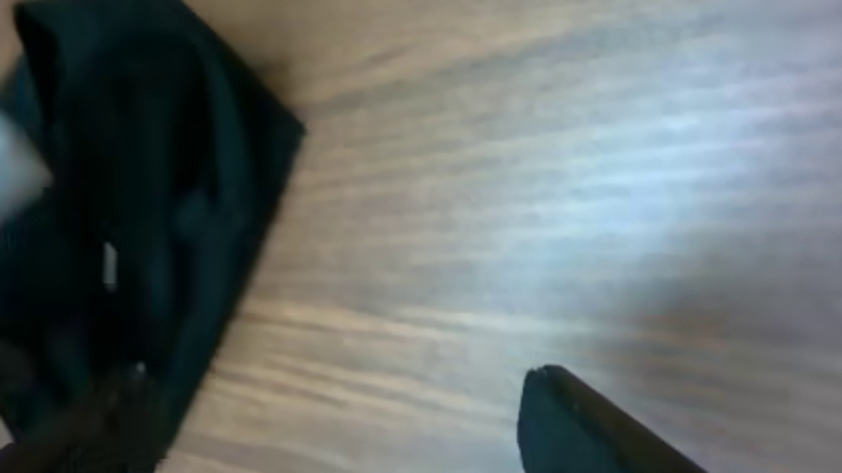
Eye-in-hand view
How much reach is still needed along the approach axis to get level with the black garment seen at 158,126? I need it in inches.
It's 7.9 in.
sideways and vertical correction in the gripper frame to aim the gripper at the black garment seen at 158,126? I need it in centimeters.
The gripper should go 8.2 cm left and 3.6 cm down.
